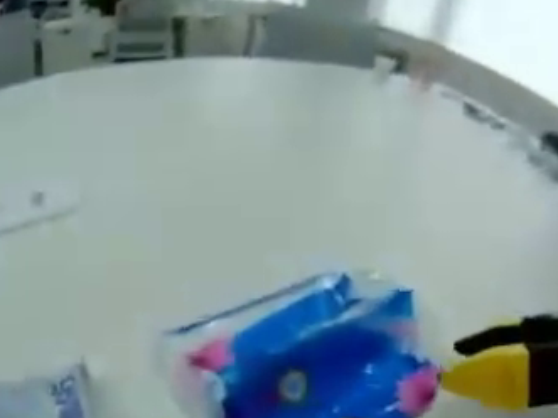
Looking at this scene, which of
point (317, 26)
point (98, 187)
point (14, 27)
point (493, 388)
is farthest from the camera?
point (317, 26)

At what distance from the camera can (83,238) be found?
0.792ft

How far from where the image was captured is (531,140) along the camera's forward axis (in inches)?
36.75

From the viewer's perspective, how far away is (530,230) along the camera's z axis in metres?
0.41

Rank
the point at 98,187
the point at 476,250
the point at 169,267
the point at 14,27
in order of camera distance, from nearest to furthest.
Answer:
the point at 169,267 → the point at 98,187 → the point at 476,250 → the point at 14,27

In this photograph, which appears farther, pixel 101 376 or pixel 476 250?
pixel 476 250

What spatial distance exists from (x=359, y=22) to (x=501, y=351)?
8.561 feet

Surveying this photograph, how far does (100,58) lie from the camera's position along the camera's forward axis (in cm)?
247.4

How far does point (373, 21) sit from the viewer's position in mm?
2194

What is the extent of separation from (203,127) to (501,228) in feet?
1.30

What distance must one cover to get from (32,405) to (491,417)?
265mm

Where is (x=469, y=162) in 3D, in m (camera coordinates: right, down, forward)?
(0.332, -0.093, 0.563)

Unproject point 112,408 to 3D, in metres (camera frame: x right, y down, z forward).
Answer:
(-0.082, 0.096, 0.142)

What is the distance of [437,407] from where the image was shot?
6.86 inches

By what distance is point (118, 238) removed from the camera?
24.8cm

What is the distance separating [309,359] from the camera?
0.532 feet

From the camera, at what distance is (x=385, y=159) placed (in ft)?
1.54

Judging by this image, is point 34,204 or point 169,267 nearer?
point 169,267

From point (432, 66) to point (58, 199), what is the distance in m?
1.44

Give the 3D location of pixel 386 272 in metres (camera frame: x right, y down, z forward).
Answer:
(0.085, 0.047, 0.270)

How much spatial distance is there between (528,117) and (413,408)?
1984mm

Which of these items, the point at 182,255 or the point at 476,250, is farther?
the point at 476,250

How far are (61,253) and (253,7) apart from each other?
3268mm
